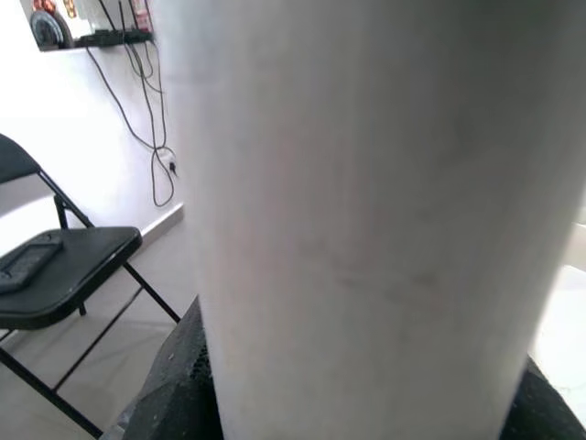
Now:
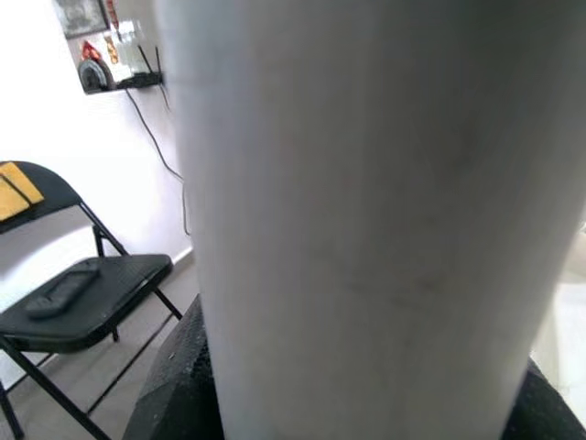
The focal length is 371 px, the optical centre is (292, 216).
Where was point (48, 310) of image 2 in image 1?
[8, 285]
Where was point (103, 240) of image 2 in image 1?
[66, 211]
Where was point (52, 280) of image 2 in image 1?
[10, 254]
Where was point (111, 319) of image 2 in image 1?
[78, 294]
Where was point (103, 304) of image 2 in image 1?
[68, 279]
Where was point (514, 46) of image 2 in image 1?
out of view
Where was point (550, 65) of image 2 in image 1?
out of view
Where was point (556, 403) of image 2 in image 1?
on the gripper
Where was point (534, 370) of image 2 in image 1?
on the gripper
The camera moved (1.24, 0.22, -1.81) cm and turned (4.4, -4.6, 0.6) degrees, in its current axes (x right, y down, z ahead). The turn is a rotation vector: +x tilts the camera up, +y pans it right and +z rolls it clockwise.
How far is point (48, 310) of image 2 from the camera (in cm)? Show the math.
Match in image 1: (8, 285)
Lens distortion: small
Without the rotation = (8, 285) rotated by (-4.4, 4.6, -0.6) degrees = (49, 313)
Disparity in y = 313 - 310 = 3 px, too small to triangulate
Depth ~ 84.5 cm
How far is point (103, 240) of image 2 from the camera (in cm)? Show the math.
Match in image 1: (66, 211)
Lens distortion: small
Without the rotation = (66, 211) rotated by (-4.4, 4.6, -0.6) degrees = (105, 241)
Disparity in x = 105 - 103 = 2 px, too small to triangulate
Depth ~ 117.2 cm
